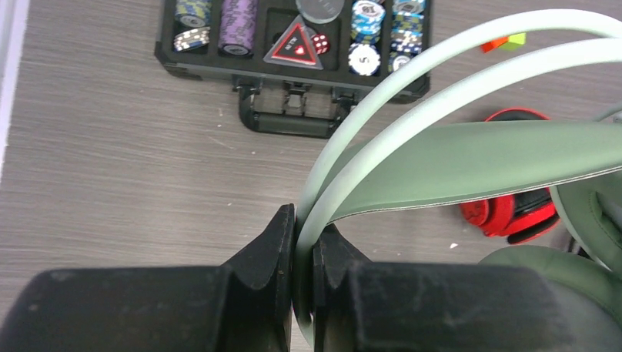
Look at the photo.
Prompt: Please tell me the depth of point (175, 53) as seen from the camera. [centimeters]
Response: 37.5 cm

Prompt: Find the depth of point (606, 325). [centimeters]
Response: 17.7 cm

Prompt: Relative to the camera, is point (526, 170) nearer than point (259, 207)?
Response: Yes

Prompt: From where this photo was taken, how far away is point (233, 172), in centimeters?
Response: 43.0 cm

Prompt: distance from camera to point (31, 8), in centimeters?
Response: 40.0 cm

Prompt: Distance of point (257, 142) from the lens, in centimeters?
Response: 43.7 cm

